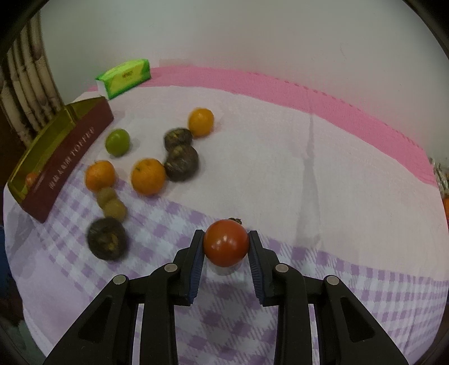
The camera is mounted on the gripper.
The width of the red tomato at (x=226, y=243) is 0.029 m.
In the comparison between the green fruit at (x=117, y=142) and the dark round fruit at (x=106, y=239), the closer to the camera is the dark round fruit.
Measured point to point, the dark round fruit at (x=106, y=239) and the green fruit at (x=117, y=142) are 0.131 m apart.
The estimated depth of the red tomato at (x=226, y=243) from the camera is 0.102 m.
